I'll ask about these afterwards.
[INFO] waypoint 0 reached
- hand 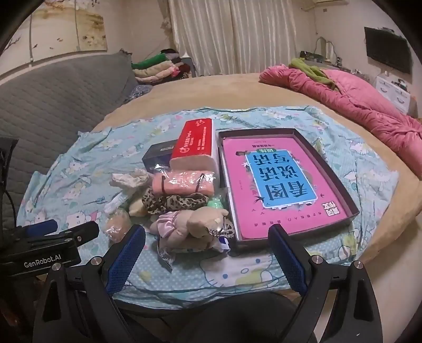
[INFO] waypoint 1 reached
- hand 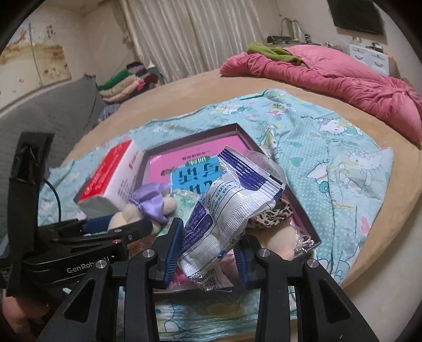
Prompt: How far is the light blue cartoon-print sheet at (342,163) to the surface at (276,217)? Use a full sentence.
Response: The real-world distance between the light blue cartoon-print sheet at (342,163) and the surface at (276,217) is approximately 203 millimetres.

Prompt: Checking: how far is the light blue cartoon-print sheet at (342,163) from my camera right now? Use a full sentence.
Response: In this image, the depth of the light blue cartoon-print sheet at (342,163) is roughly 215 millimetres.

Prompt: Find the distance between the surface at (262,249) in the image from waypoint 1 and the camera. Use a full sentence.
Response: From where the picture was taken, the surface at (262,249) in the image from waypoint 1 is about 78 millimetres away.

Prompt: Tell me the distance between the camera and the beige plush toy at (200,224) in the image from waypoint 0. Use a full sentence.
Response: The camera sees the beige plush toy at (200,224) in the image from waypoint 0 at a depth of 174 millimetres.

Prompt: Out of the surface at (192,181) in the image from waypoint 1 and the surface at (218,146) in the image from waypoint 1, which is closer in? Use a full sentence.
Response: In the depth comparison of the surface at (192,181) in the image from waypoint 1 and the surface at (218,146) in the image from waypoint 1, the closer one is the surface at (192,181) in the image from waypoint 1.

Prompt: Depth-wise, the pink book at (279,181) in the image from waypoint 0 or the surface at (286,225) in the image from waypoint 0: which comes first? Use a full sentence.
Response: Between the pink book at (279,181) in the image from waypoint 0 and the surface at (286,225) in the image from waypoint 0, the one more in the foreground is the surface at (286,225) in the image from waypoint 0.

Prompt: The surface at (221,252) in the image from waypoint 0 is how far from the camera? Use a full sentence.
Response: The distance from the camera to the surface at (221,252) in the image from waypoint 0 is 214 millimetres.

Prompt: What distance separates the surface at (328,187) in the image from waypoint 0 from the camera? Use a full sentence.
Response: The z-distance from the camera to the surface at (328,187) in the image from waypoint 0 is 273 millimetres.

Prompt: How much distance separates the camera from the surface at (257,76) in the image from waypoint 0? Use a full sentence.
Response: The depth of the surface at (257,76) in the image from waypoint 0 is 1328 millimetres.

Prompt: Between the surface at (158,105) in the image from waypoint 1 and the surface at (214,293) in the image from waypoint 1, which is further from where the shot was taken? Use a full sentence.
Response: For the surface at (214,293) in the image from waypoint 1 versus the surface at (158,105) in the image from waypoint 1, the deeper object is the surface at (158,105) in the image from waypoint 1.

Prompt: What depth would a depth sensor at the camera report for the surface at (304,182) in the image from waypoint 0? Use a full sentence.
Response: The surface at (304,182) in the image from waypoint 0 appears at a camera distance of 290 millimetres.

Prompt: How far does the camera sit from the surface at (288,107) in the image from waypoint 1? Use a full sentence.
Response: Measured from the camera, the surface at (288,107) in the image from waypoint 1 is 388 millimetres away.

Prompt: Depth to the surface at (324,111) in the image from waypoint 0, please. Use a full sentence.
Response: The surface at (324,111) in the image from waypoint 0 has a depth from the camera of 592 millimetres.

